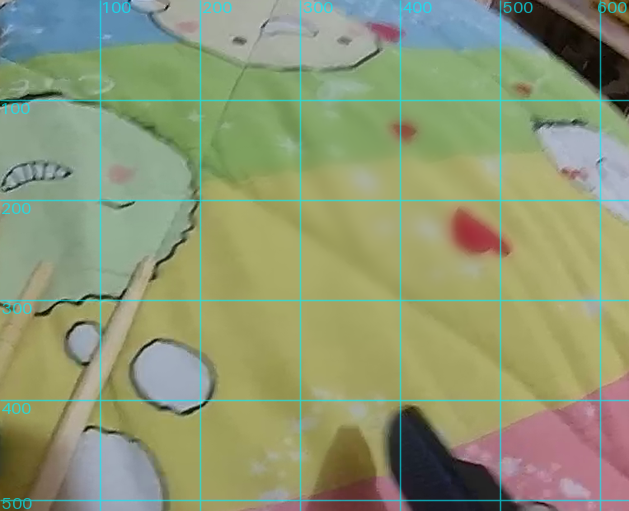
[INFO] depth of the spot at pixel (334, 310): 16 cm.
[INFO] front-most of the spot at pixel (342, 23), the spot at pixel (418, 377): The spot at pixel (418, 377).
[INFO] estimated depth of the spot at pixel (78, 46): 23 cm.
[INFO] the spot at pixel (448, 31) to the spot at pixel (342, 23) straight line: 9 cm.
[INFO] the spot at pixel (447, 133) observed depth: 24 cm.
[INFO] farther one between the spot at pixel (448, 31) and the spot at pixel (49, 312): The spot at pixel (448, 31).
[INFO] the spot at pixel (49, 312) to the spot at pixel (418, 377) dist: 11 cm.
